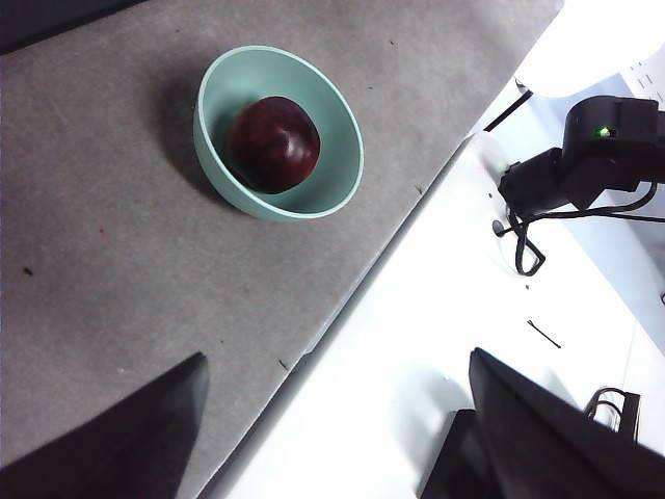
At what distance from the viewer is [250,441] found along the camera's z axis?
29.5 cm

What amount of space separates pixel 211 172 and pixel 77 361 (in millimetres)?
128

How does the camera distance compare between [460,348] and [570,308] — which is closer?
[460,348]

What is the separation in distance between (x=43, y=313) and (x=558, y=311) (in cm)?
48.6

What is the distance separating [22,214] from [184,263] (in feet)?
0.292

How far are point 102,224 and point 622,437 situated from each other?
27.5 centimetres

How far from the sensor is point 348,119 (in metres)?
0.343

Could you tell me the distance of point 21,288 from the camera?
9.65 inches

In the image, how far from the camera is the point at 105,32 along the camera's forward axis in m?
0.309

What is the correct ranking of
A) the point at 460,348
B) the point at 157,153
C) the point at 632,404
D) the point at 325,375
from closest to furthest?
1. the point at 157,153
2. the point at 325,375
3. the point at 460,348
4. the point at 632,404

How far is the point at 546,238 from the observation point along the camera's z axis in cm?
55.2

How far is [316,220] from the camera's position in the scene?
0.368m

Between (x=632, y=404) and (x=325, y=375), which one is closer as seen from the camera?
(x=325, y=375)

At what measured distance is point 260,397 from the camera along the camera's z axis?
0.994 feet

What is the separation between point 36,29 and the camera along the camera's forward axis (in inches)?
11.04

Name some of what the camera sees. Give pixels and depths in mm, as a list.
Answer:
- plum [272, 145]: 297 mm
- bowl [344, 177]: 333 mm

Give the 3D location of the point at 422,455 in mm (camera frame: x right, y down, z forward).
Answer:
(63, 159, 365)

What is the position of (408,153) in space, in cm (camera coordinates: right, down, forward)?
(6.6, -9.3, 45.3)
